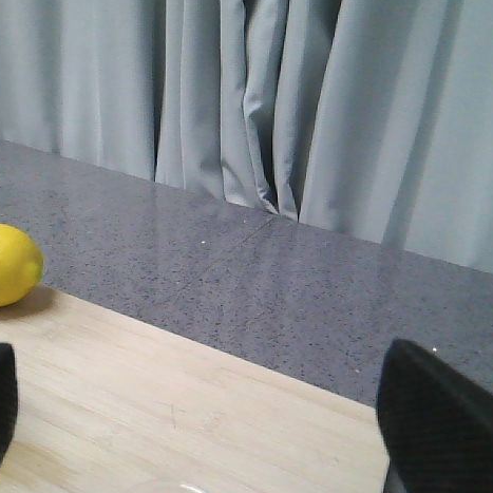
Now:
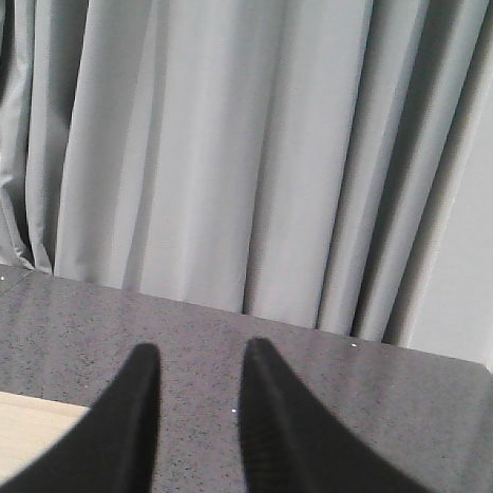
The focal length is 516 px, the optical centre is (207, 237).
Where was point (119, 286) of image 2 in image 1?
[379, 240]
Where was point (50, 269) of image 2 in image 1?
[295, 215]
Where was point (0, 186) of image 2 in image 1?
[247, 115]
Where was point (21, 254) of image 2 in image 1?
[264, 196]
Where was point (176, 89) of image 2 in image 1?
out of view
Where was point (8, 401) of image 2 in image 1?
[267, 380]
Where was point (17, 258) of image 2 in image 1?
[260, 199]
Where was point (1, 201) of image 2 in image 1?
[247, 133]
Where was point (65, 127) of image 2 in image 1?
[327, 36]
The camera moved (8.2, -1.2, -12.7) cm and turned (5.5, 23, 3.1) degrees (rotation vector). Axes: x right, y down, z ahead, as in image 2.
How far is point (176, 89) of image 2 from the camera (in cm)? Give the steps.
In image 1: out of view, so can't triangulate
Estimated depth ≈ 72.4 cm
